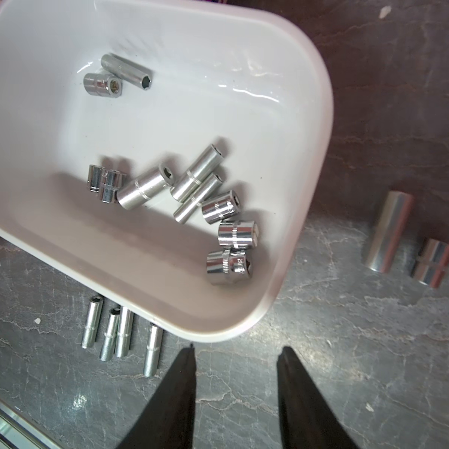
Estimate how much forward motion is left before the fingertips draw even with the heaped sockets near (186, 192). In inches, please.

5.0

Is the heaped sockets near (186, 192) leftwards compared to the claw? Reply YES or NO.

YES

